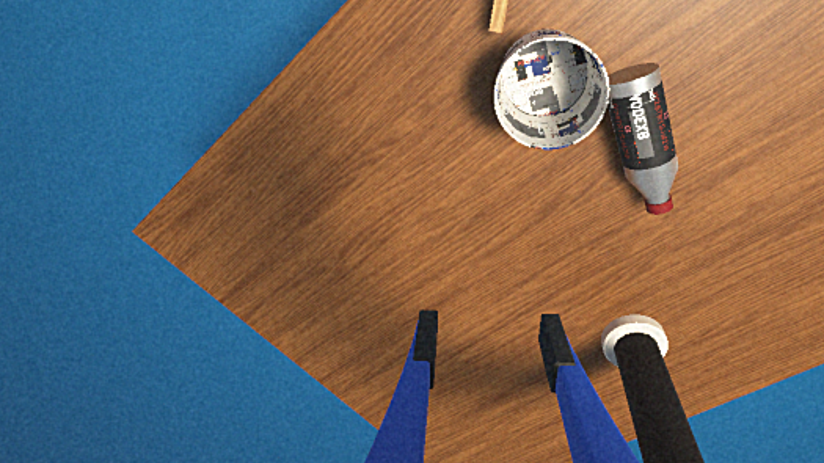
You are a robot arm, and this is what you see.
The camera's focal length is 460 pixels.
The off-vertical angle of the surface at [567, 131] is 2°.
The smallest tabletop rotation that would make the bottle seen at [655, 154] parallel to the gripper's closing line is 67°.
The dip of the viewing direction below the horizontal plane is 57°.
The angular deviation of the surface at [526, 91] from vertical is 90°.
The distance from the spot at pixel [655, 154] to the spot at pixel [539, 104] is 0.139 meters.
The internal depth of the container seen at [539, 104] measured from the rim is 0.096 meters.
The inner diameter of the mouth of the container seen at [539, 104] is 0.103 meters.
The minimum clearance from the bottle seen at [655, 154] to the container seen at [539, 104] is 0.009 meters.
